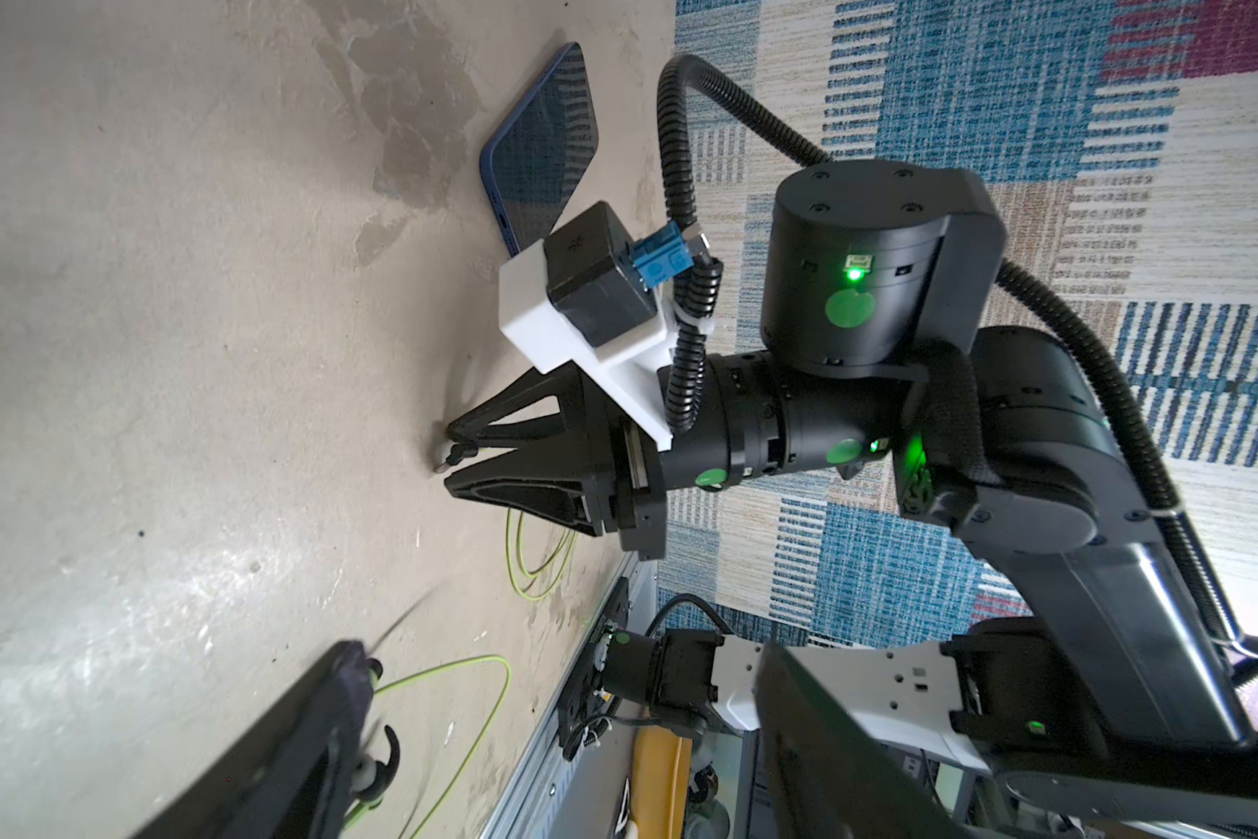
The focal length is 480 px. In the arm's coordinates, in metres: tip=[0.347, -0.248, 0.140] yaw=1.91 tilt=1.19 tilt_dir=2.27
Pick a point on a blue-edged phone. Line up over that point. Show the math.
Blue-edged phone: at (538, 151)
Spot straight below the gripper: (196, 553)
Gap right in the picture ≈ 0.195 m
Gap up in the picture ≈ 0.158 m
Picture right, in the arm's axes = (cos(yaw), sin(yaw)) = (cos(1.91), sin(1.91)) = (-0.333, 0.943)
Picture up, in the arm's axes = (-sin(yaw), cos(yaw)) = (-0.943, -0.333)
Move = gap right × picture right + gap up × picture up = 0.195 × (-0.333, 0.943) + 0.158 × (-0.943, -0.333) = (-0.214, 0.131) m
Goal = tip + move = (0.347, -0.248) + (-0.214, 0.131) = (0.133, -0.117) m
Length of the move = √((-0.214)² + 0.131²) = 0.251 m
Lined up before the move (within 0.02 m)? 0.251 ≥ 0.02, so no
